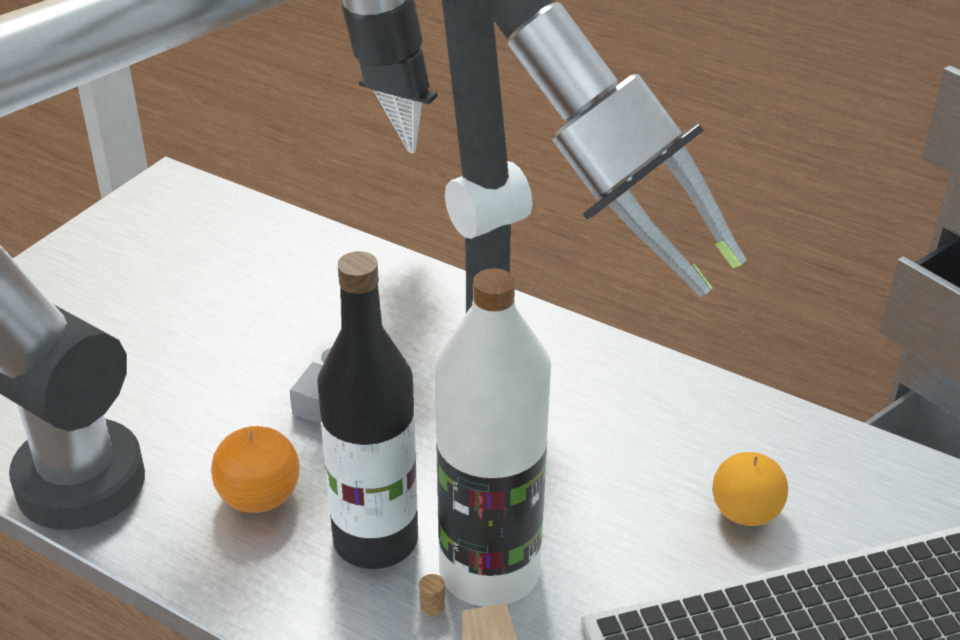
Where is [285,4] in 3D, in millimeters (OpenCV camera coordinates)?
(-530, -859, 3610)

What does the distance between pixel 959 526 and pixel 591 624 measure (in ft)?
1.176

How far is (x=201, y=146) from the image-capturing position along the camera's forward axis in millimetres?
3049

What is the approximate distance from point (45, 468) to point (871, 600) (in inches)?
28.18

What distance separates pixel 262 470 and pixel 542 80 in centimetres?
43.4

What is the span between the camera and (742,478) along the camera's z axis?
1.150m

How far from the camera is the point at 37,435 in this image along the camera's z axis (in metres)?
1.135

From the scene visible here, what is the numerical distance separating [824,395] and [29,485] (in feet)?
5.270

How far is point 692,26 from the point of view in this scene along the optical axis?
352.4cm

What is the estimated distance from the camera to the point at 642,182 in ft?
9.658

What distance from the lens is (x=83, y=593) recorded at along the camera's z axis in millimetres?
2048

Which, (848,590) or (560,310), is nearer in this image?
(848,590)

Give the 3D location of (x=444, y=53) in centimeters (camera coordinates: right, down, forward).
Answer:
(-9.1, -68.4, 340.0)

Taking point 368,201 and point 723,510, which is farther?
point 368,201

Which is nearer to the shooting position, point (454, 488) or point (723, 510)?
point (454, 488)

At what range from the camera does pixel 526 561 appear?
1.093m

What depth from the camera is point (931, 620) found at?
42.61 inches
